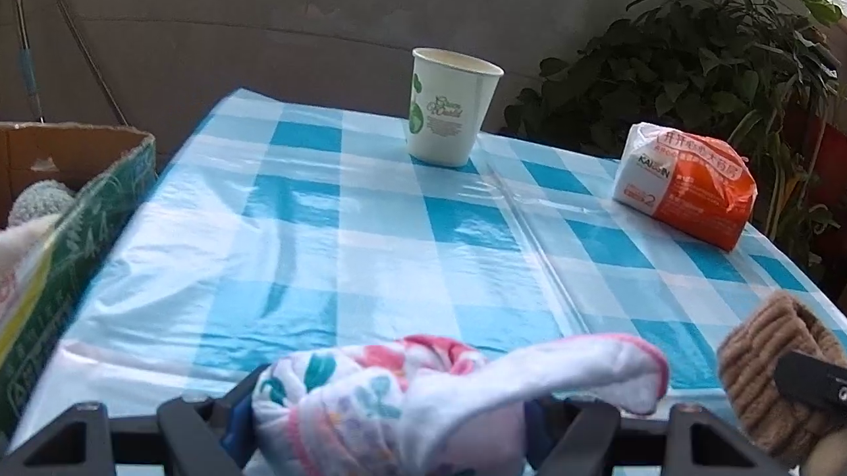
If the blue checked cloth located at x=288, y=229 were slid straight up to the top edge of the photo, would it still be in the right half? no
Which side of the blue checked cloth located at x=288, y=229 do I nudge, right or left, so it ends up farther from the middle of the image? right
